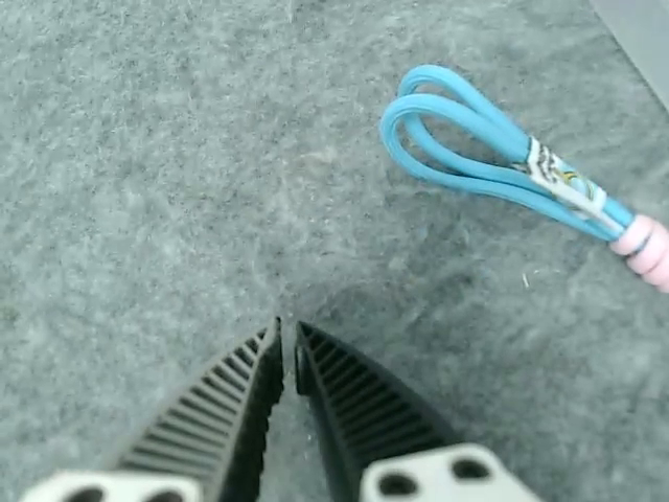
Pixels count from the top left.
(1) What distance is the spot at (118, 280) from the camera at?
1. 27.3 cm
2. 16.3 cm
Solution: 2
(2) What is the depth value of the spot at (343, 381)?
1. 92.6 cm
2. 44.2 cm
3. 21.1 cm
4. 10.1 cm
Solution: 4
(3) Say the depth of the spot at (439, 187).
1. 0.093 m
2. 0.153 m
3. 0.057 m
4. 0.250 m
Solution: 2
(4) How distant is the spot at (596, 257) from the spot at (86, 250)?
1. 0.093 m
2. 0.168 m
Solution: 2
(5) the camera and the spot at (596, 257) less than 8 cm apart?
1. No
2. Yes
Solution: 1
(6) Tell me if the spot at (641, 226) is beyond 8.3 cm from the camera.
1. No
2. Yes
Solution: 2
